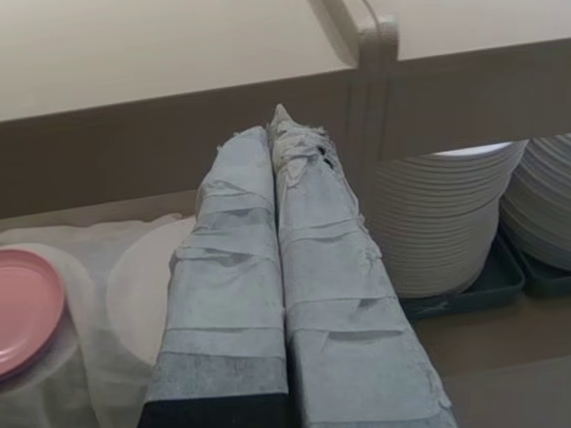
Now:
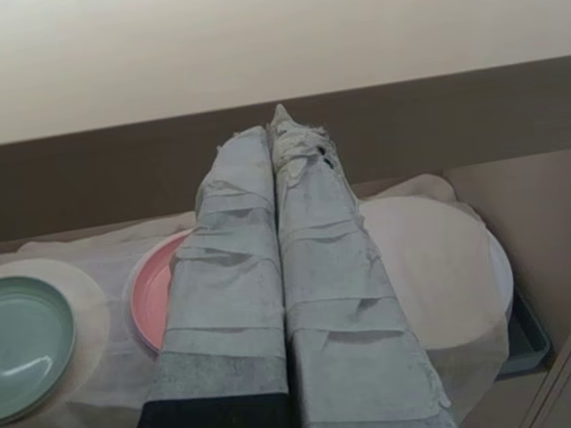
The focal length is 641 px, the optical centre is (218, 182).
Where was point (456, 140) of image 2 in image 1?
[84, 177]
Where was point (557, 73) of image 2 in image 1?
[160, 113]
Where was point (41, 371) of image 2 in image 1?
out of view
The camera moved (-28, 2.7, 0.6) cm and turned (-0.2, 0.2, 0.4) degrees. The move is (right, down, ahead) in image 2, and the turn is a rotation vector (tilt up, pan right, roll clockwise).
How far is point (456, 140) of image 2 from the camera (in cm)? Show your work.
Match in image 1: (84, 177)
Lens distortion: small
Without the rotation = (84, 177) rotated by (0.2, -0.2, -0.4) degrees = (82, 176)
Shift in x = 82 - 456 = -374 px
Pixels from centre = 82 - 218 = -136 px
Depth = (focal length × move right - pixels from centre × move ahead) / shift = (641 × (-28) - (-136) × 0.6) / (-374) = (-17948 - (-81.6)) / (-374) = -17866.4 / (-374) = 47.8 cm
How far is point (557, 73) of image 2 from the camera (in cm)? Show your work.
Match in image 1: (160, 113)
Lens distortion: small
Without the rotation = (160, 113) rotated by (0.2, -0.2, -0.4) degrees = (157, 111)
Shift in x = 157 - 557 = -400 px
Pixels from centre = 157 - 218 = -61 px
Depth = (focal length × move right - pixels from centre × move ahead) / shift = (641 × (-28) - (-61) × 0.6) / (-400) = (-17948 - (-36.6)) / (-400) = -17911.4 / (-400) = 44.8 cm
